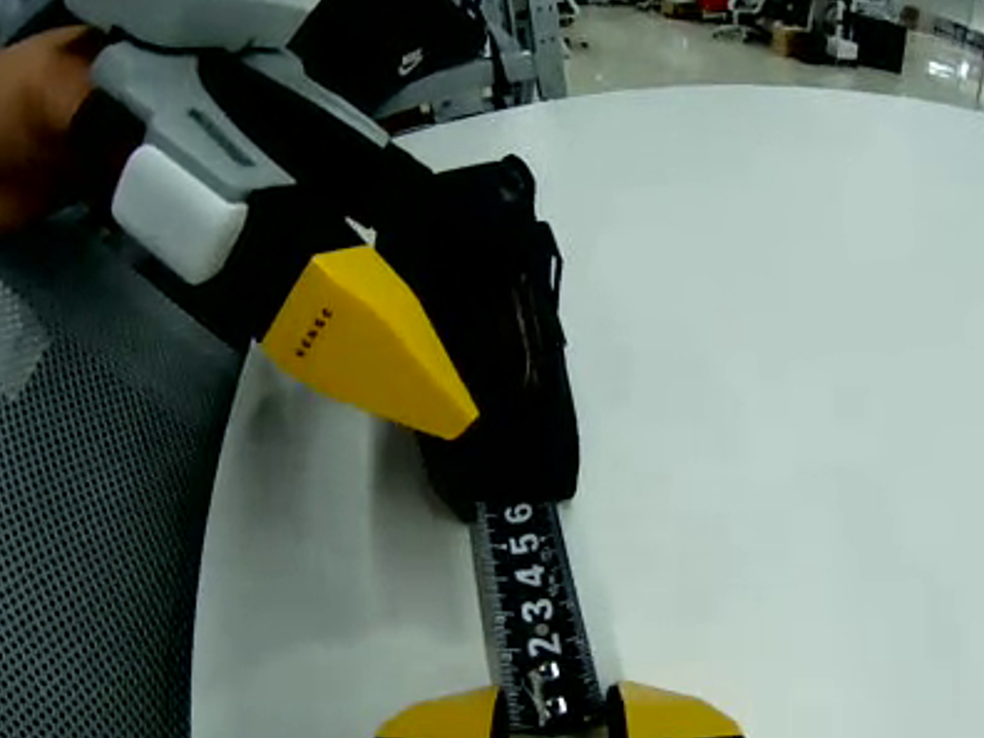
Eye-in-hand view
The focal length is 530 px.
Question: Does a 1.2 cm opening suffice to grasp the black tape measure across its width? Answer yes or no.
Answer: No.

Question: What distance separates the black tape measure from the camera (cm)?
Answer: 11.7 cm.

